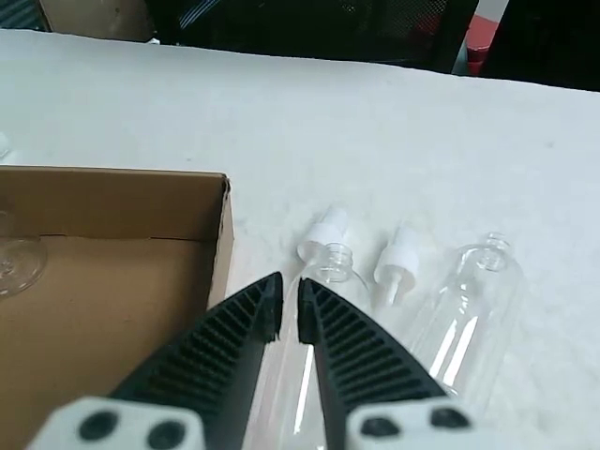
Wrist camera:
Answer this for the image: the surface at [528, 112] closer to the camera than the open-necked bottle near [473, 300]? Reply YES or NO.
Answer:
NO
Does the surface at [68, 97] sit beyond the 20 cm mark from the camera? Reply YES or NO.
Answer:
YES
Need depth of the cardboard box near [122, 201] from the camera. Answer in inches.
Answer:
9.9 in
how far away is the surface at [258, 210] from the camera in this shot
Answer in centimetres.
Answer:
31.4 cm
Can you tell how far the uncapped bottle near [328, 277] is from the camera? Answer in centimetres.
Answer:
26.9 cm
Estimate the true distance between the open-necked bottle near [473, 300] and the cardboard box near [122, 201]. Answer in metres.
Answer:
0.224 m
